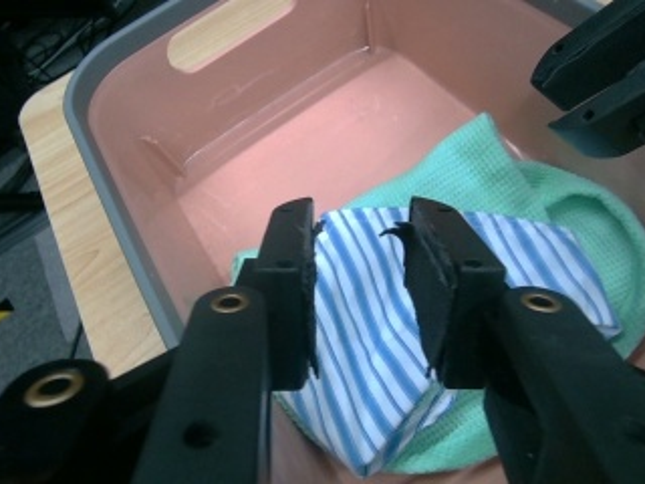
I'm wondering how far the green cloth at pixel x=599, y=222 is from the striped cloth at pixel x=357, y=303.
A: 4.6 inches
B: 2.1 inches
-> A
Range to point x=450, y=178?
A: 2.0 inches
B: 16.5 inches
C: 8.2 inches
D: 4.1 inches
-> C
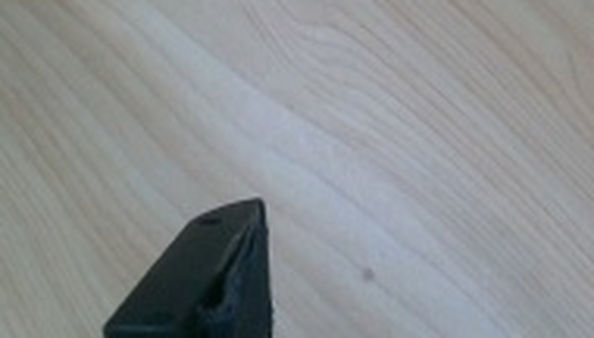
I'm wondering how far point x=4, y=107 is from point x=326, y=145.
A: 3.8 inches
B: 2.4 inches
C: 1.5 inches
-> A
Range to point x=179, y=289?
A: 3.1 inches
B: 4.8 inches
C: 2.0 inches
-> A
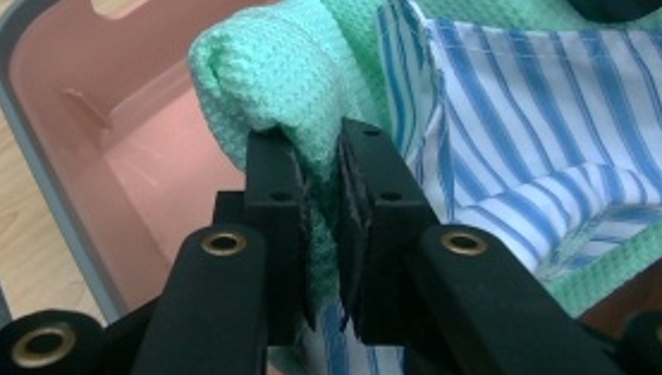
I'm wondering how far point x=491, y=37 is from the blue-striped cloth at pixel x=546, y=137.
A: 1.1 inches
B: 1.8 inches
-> A
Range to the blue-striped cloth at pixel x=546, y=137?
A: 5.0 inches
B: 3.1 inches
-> A
